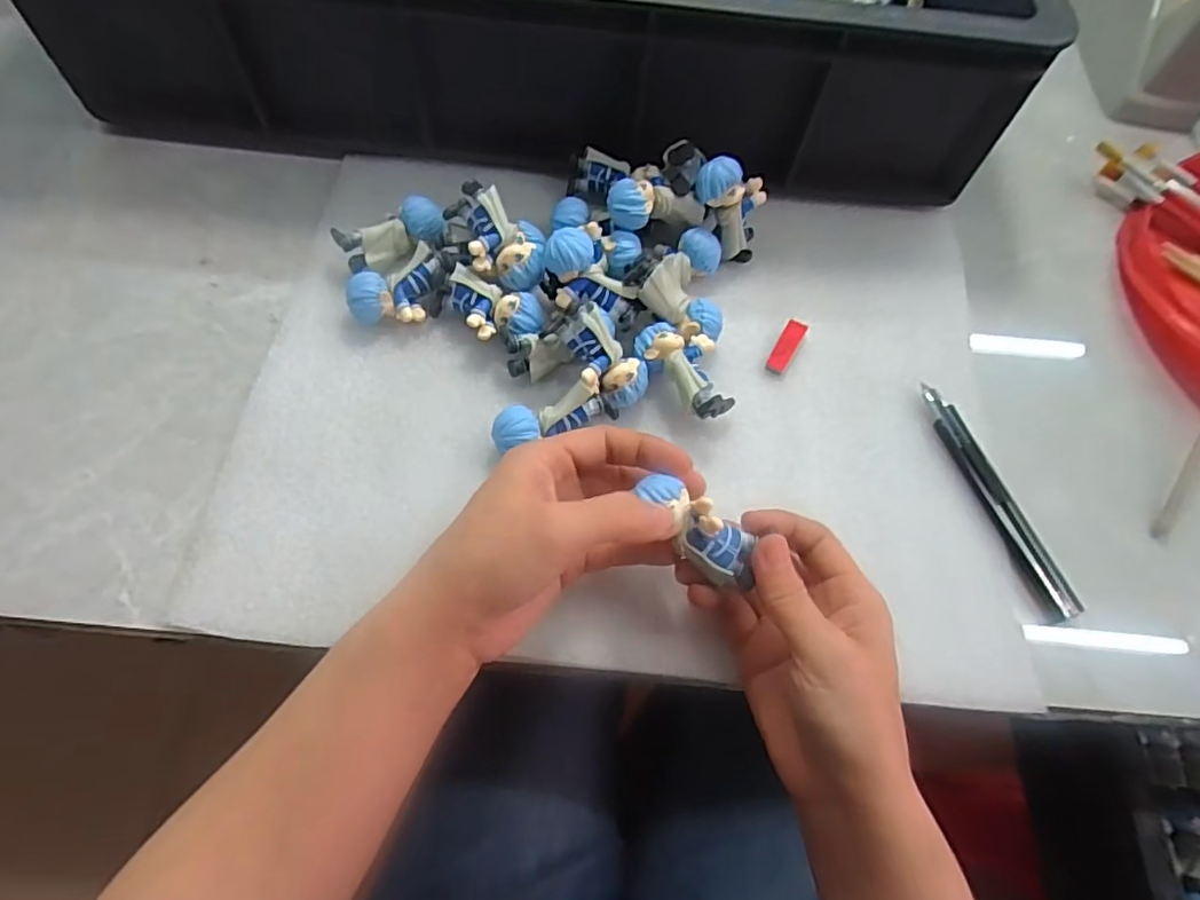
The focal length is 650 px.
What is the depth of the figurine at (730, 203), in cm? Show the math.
Endpoints: (730, 156), (730, 261)
Actual span ~ 6.3 cm
Span in pixels = 261 - 156 = 105 px
Distance = focal length * actual span / span in pixels = 650 * 6.3 / 105 = 39.0 cm
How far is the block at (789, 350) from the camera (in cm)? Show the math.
Endpoints: (800, 321), (772, 373)
Actual span ~ 3.5 cm
Span in pixels = sqrt((800 - 772)**2 + (373 - 321)**2) = 59 px
Distance = focal length * actual span / span in pixels = 650 * 3.5 / 59 = 38.6 cm
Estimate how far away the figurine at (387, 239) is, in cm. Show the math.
Endpoints: (342, 250), (441, 209)
Actual span ~ 6.4 cm
Span in pixels = sqrt((441 - 342)**2 + (250 - 209)**2) = 107 px
Distance = focal length * actual span / span in pixels = 650 * 6.4 / 107 = 38.9 cm
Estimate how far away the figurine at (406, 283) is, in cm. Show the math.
Endpoints: (349, 311), (452, 261)
Actual span ~ 6.5 cm
Span in pixels = sqrt((452 - 349)**2 + (311 - 261)**2) = 114 px
Distance = focal length * actual span / span in pixels = 650 * 6.5 / 114 = 37.1 cm
